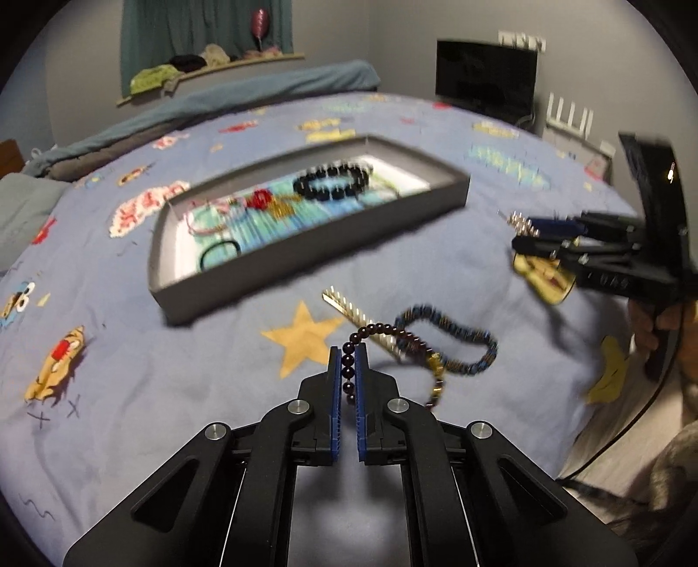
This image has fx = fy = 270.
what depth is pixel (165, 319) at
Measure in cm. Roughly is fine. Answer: 17 centimetres
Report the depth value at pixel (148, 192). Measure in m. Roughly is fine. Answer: 0.36 metres
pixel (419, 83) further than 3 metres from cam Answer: nope
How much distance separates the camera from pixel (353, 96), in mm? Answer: 954 millimetres
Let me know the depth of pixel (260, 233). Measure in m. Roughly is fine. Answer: 0.24 metres
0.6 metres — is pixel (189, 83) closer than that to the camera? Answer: nope
